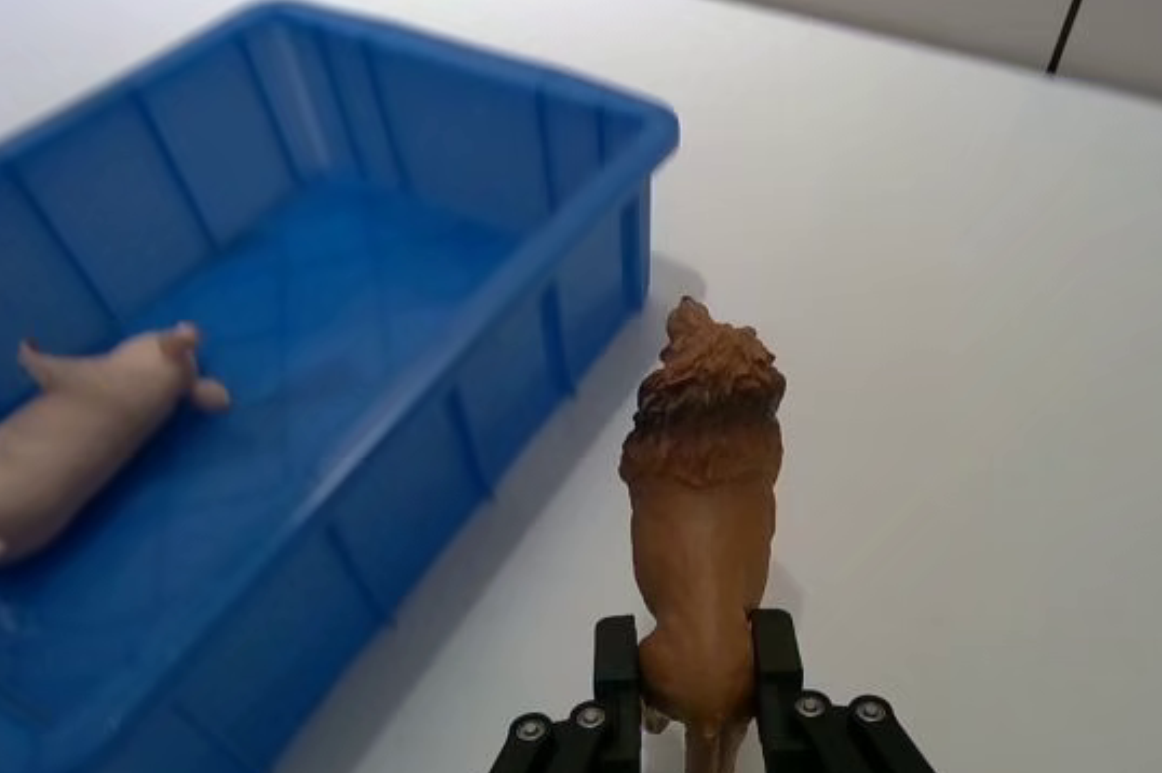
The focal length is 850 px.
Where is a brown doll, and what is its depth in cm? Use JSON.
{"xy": [700, 456], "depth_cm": 16.8}
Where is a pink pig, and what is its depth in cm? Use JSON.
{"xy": [61, 445], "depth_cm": 23.9}
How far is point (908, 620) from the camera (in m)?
0.23
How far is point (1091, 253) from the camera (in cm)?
33.4
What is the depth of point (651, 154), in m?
0.26
